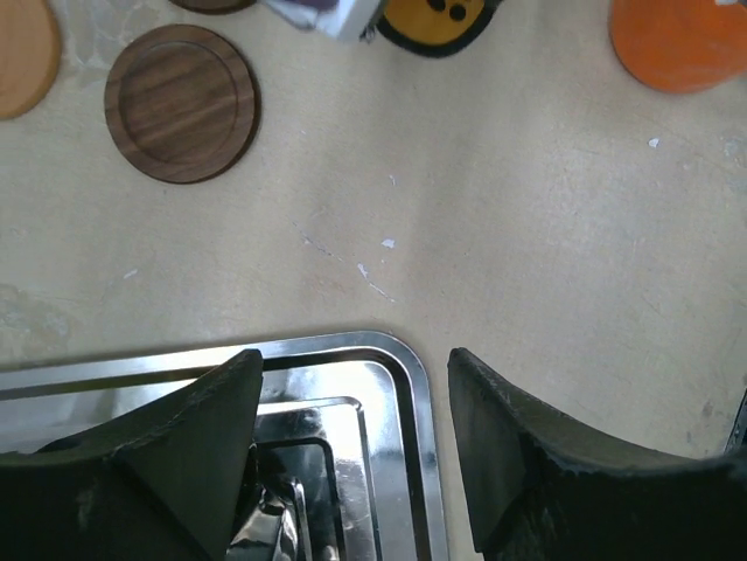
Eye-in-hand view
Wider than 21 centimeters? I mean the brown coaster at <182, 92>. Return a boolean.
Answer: False
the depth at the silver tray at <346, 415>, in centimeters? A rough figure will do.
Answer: 27 centimeters
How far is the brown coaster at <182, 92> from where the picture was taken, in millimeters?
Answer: 259 millimeters
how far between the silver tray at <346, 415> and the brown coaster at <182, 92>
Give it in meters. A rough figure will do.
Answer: 0.21 meters
